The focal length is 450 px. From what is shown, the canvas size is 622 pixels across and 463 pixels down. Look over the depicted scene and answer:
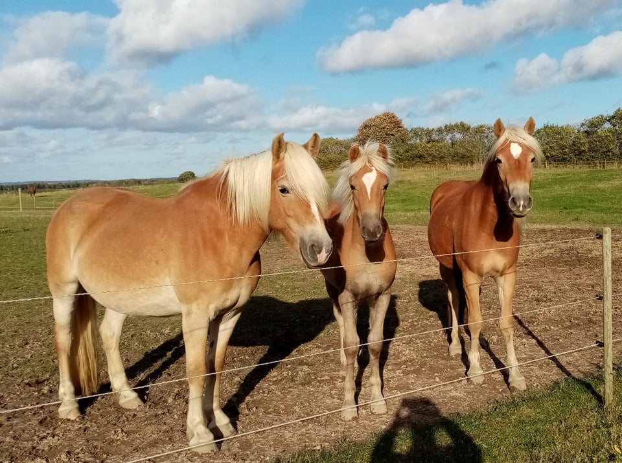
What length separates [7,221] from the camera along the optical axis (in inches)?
843

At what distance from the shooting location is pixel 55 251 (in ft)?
13.5

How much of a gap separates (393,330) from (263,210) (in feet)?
12.2

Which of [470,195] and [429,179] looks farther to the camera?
[429,179]

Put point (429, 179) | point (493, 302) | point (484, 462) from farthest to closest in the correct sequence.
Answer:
point (429, 179)
point (493, 302)
point (484, 462)

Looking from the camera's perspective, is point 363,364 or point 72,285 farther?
point 363,364

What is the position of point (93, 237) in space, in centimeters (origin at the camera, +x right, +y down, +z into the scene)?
(-191, 6, 395)

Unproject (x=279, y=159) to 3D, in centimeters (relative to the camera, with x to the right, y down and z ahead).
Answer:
(-23, -52, 328)

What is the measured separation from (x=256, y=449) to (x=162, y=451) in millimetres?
744

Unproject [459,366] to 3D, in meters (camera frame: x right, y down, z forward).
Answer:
(1.65, 1.51, 5.00)

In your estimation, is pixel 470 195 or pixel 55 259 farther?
pixel 470 195

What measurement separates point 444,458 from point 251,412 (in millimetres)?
1803

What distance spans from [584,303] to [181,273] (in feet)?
20.3

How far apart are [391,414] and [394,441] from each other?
54 centimetres

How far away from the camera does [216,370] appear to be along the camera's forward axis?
3.73m

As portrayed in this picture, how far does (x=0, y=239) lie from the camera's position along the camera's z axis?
15.7 metres

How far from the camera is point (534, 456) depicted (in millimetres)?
3020

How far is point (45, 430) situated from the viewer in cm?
386

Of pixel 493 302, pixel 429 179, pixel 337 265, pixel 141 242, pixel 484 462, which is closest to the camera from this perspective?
pixel 484 462

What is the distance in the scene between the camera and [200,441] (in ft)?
11.2

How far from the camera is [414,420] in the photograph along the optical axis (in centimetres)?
378

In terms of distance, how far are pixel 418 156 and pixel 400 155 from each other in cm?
160

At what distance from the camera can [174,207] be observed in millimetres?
3645
